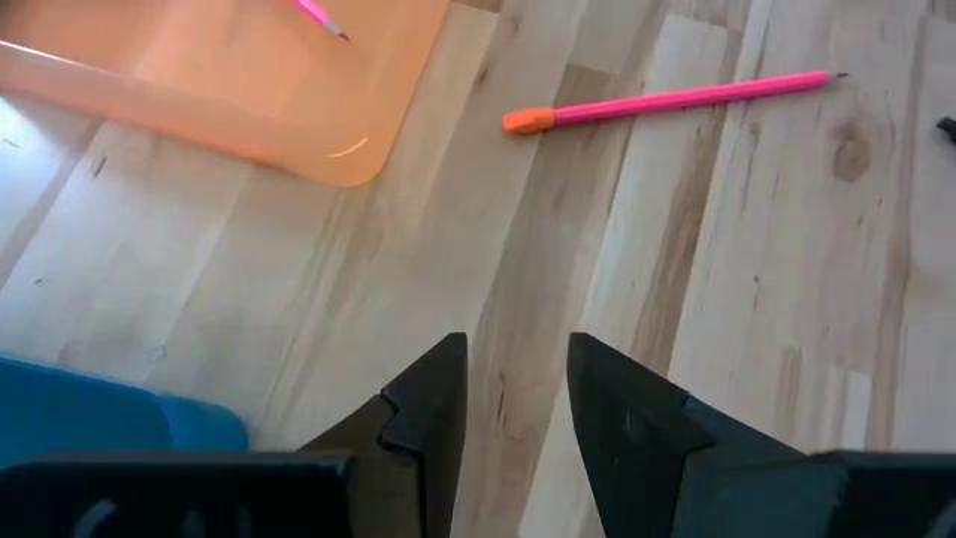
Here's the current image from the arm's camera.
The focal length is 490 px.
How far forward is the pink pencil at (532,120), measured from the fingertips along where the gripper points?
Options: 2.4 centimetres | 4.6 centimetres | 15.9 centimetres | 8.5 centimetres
15.9 centimetres
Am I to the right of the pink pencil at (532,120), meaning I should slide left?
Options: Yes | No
No
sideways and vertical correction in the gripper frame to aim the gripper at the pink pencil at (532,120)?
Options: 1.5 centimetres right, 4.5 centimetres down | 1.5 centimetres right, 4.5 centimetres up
1.5 centimetres right, 4.5 centimetres up
